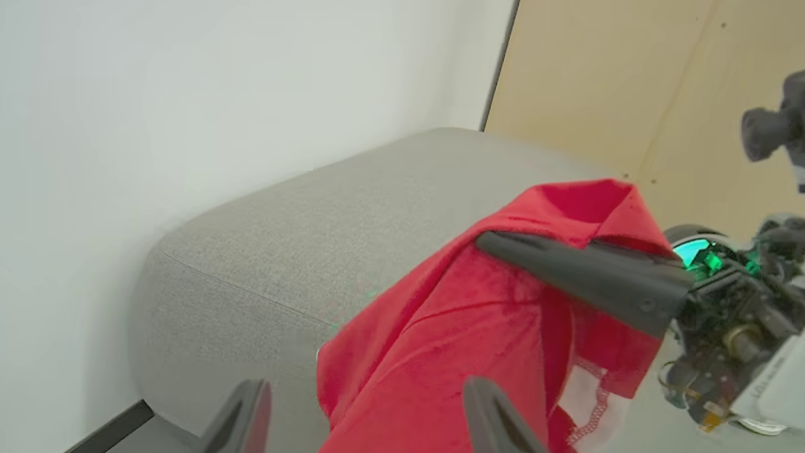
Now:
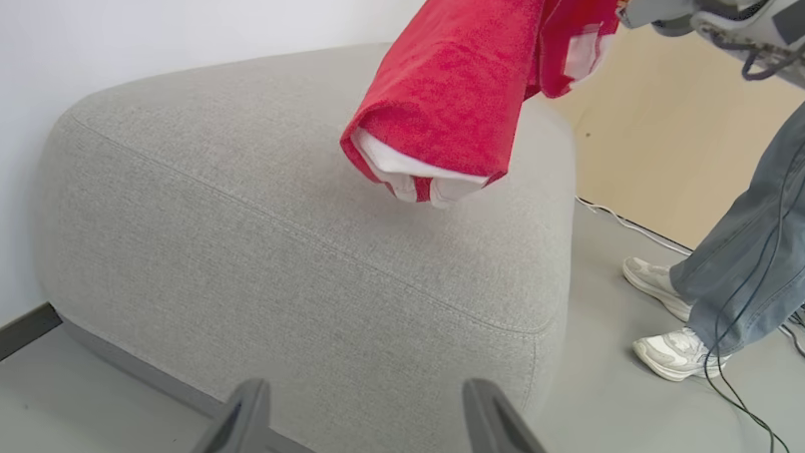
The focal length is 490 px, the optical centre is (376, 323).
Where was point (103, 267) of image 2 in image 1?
[188, 373]
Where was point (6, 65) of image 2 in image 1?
[107, 213]
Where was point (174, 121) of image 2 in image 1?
[242, 245]
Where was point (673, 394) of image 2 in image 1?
[771, 452]
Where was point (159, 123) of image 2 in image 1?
[229, 248]
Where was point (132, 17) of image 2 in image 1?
[205, 156]
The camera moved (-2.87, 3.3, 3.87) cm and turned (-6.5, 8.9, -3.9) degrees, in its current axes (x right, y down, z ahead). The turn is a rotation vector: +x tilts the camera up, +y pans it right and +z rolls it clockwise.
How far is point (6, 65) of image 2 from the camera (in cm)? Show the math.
Match in image 1: (107, 213)
Lens distortion: too large to triangulate
Depth by eye ≈ 42.8 cm
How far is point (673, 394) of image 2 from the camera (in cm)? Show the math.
Match in image 1: (771, 452)
Lens distortion: too large to triangulate
Depth by eye ≈ 103.6 cm
